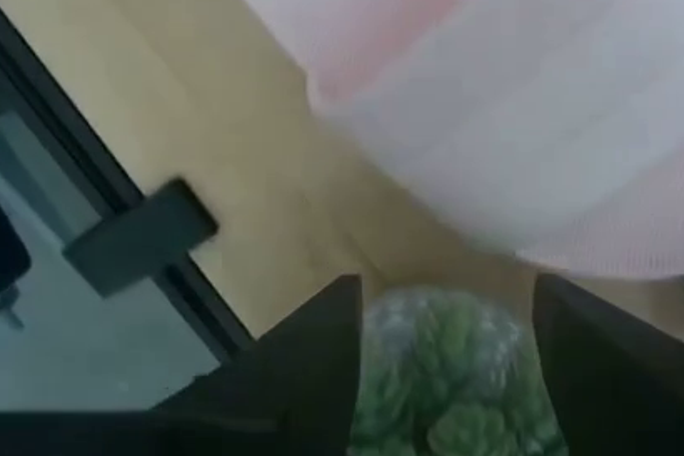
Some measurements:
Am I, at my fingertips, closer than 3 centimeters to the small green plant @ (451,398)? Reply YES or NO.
NO

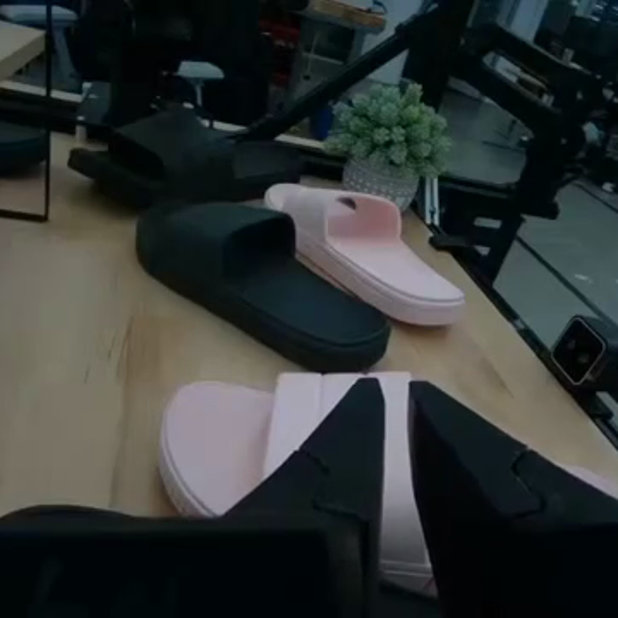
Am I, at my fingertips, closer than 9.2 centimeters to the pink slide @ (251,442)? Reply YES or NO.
NO

